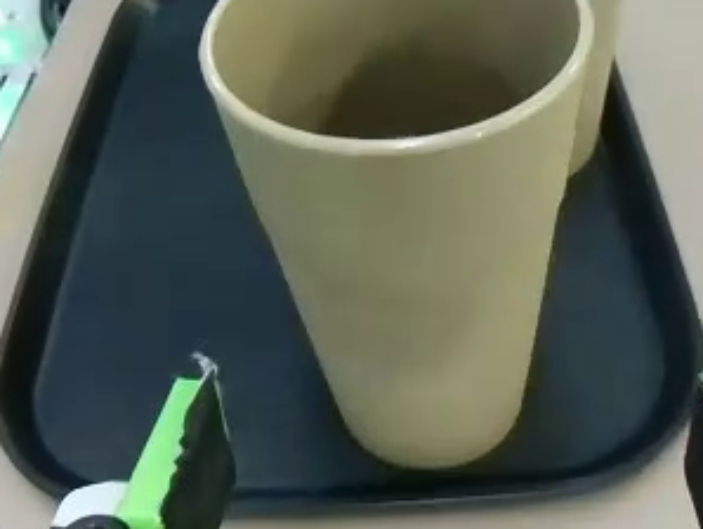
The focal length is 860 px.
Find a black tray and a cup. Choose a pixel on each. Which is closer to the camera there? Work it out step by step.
Black tray: at (154, 265), depth ≈ 33.9 cm
Cup: at (395, 69), depth ≈ 24.0 cm
Depths: 24.0 < 33.9
Closer to the camera: cup
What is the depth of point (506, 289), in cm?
20.2
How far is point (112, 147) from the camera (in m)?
0.394
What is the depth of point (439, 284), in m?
0.188
